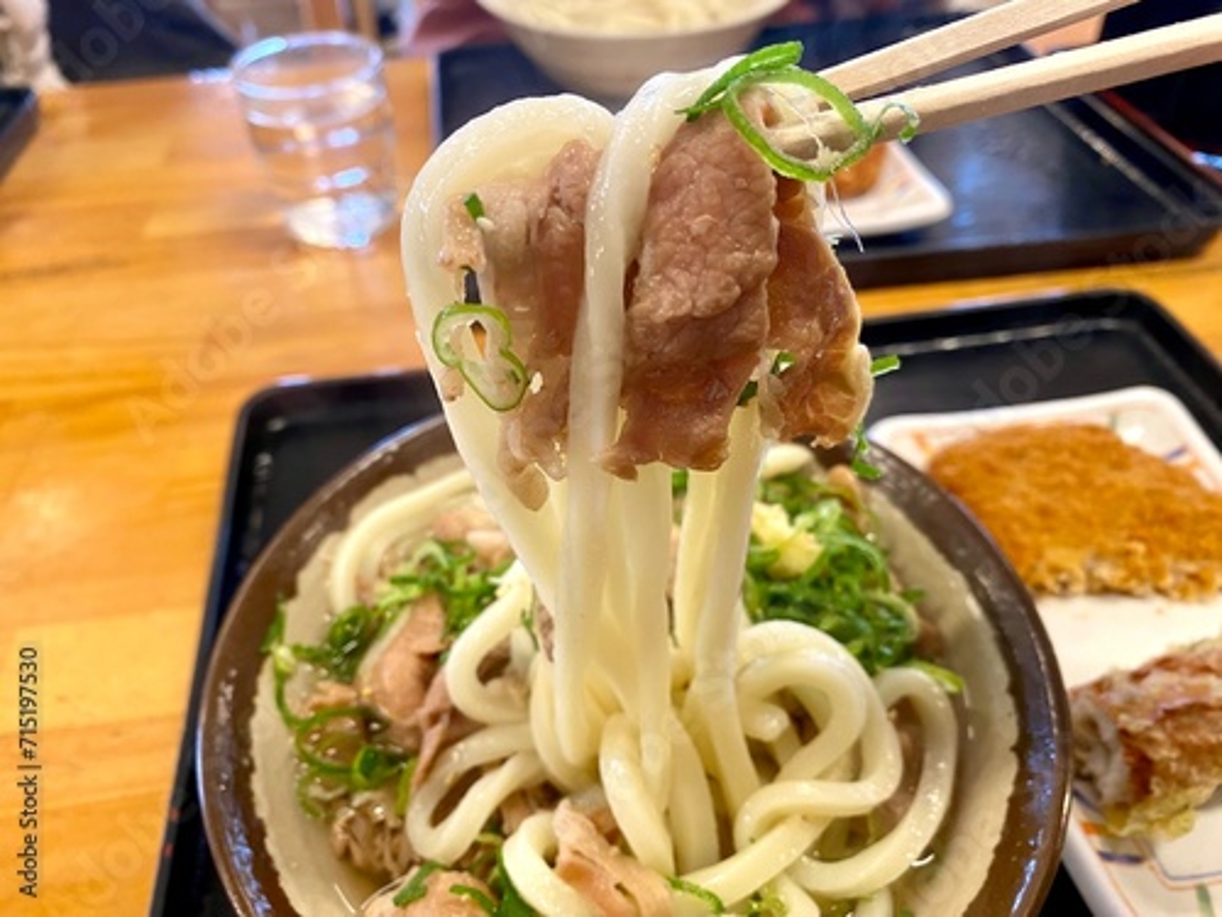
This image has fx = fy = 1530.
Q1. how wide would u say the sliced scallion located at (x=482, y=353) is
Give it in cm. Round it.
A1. 1 cm

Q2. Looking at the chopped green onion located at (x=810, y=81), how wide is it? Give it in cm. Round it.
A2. 2 cm

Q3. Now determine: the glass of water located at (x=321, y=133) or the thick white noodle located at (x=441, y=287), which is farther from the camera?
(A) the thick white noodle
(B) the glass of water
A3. (B) the glass of water

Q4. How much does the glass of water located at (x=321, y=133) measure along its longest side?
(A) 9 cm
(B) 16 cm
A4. (A) 9 cm

